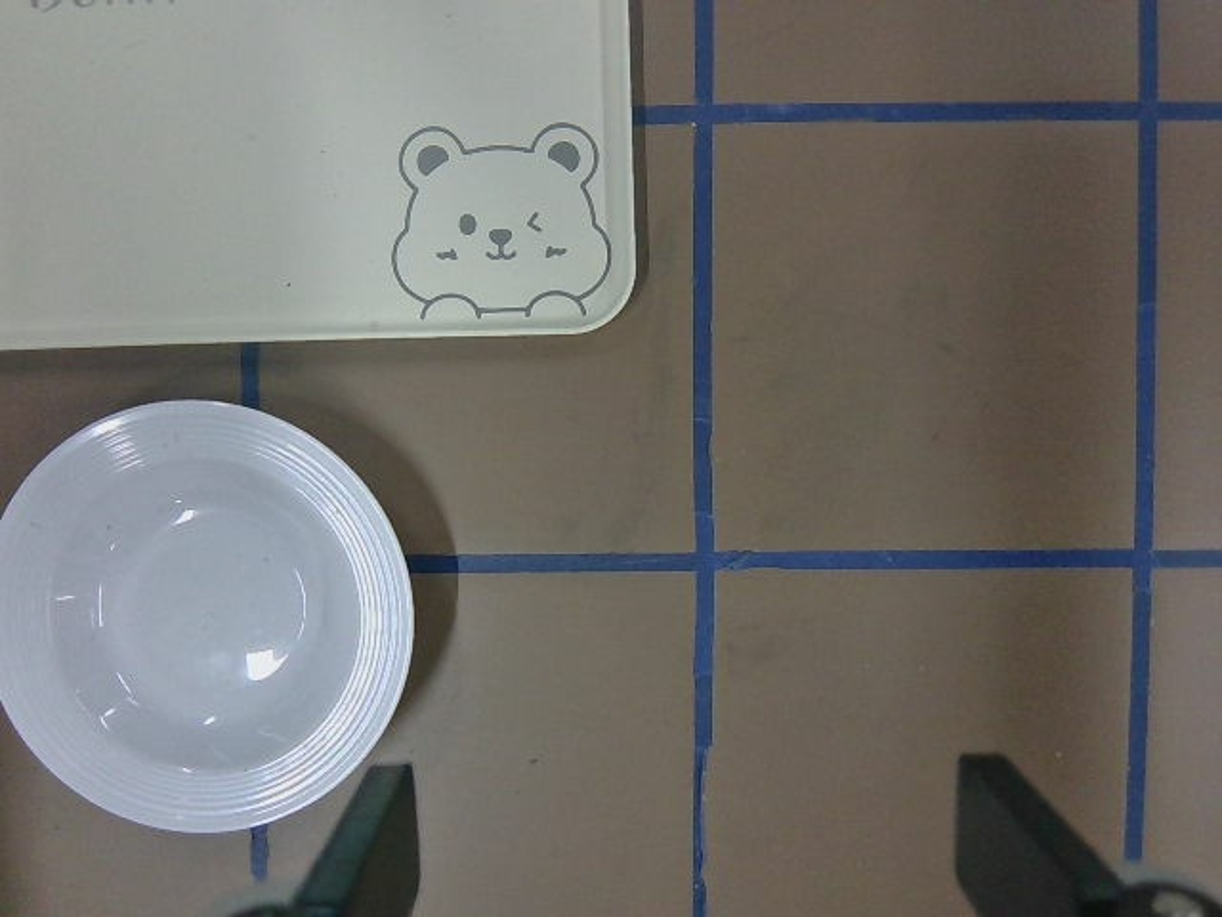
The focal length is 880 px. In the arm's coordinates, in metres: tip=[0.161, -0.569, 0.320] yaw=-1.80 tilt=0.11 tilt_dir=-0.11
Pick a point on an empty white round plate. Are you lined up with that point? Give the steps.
Empty white round plate: pixel (201, 640)
Spot straight below the gripper: (648, 574)
Error right in the image: about -0.244 m
Error up in the image: about -0.031 m
Image right, in the arm's axes = (cos(yaw), sin(yaw)) = (cos(-1.80), sin(-1.80)) = (-0.227, -0.974)
Image up, in the arm's axes = (-sin(yaw), cos(yaw)) = (0.974, -0.227)
Move = error right * image right + error up * image up = -0.244 * (-0.227, -0.974) + (-0.031) * (0.974, -0.227) = (0.025, 0.245) m
Goal = tip + move = (0.161, -0.569) + (0.025, 0.245) = (0.186, -0.324) m
Length of the move = sqrt(0.025^2 + 0.245^2) = 0.246 m
Lined up (within 0.02 m)? 0.246 >= 0.02, so no
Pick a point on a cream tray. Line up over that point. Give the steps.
Cream tray: pixel (231, 191)
Spot straight below the gripper: (648, 574)
Error right in the image: about -0.219 m
Error up in the image: about 0.210 m
Image right, in the arm's axes = (cos(yaw), sin(yaw)) = (cos(-1.80), sin(-1.80)) = (-0.227, -0.974)
Image up, in the arm's axes = (-sin(yaw), cos(yaw)) = (0.974, -0.227)
Move = error right * image right + error up * image up = -0.219 * (-0.227, -0.974) + 0.210 * (0.974, -0.227) = (0.254, 0.166) m
Goal = tip + move = (0.161, -0.569) + (0.254, 0.166) = (0.415, -0.403) m
Length of the move = sqrt(0.254^2 + 0.166^2) = 0.303 m
Already lined up (within 0.02 m)? 0.303 >= 0.02, so no
